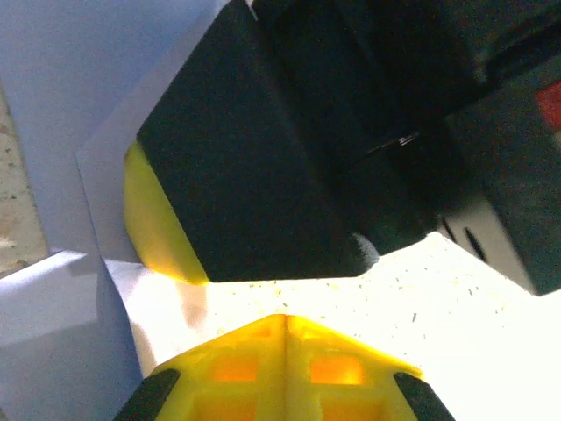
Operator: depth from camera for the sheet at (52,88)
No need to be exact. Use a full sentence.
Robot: Along the camera's viewing axis, the sheet at (52,88) is 11 centimeters out.
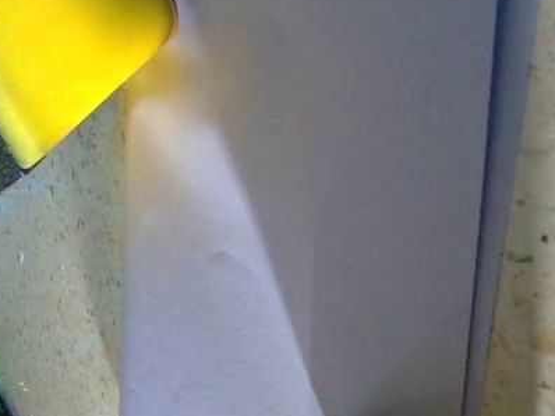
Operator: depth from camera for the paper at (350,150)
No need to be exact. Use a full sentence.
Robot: Along the camera's viewing axis, the paper at (350,150) is 8 centimeters out.
